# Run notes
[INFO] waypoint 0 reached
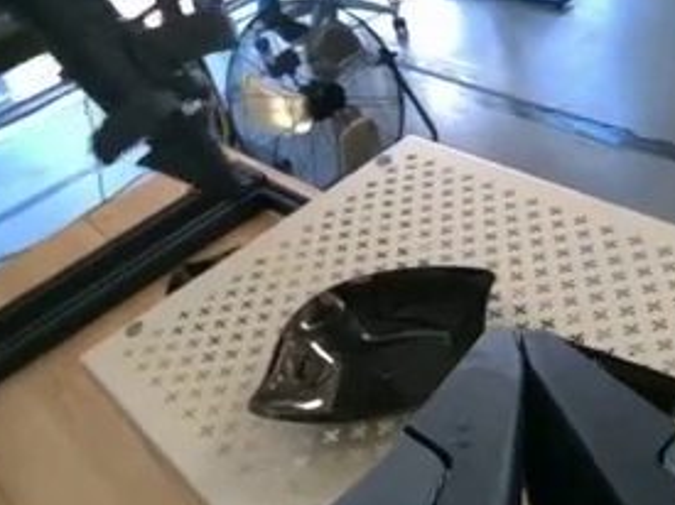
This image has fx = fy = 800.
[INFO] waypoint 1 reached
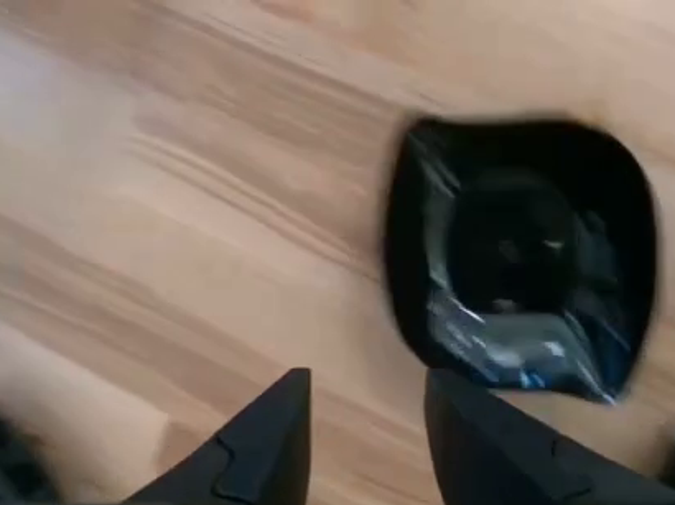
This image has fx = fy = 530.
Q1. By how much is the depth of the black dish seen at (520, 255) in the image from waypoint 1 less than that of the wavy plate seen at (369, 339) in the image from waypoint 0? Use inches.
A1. 5.7 inches

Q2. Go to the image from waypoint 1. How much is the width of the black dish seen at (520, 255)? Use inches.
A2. 3.5 inches

